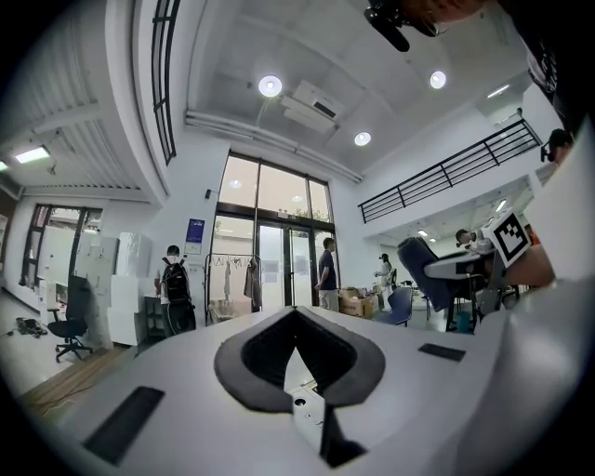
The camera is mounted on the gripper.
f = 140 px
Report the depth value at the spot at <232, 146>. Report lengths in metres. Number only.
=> 3.10
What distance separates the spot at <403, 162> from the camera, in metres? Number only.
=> 3.38
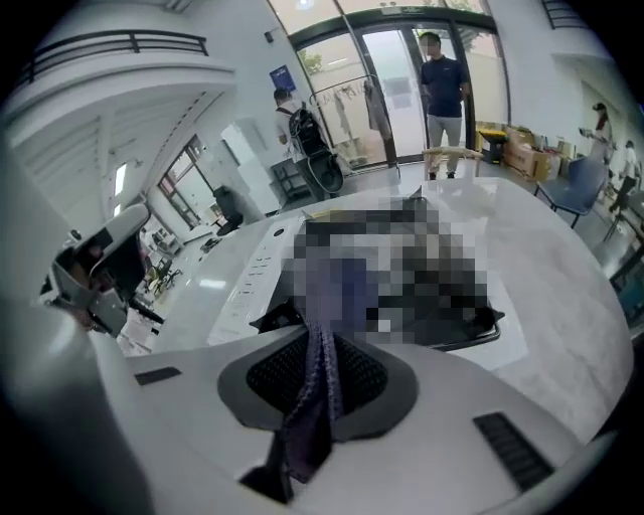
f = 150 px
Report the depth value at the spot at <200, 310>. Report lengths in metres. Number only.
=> 0.32
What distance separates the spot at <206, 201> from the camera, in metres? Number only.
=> 3.32
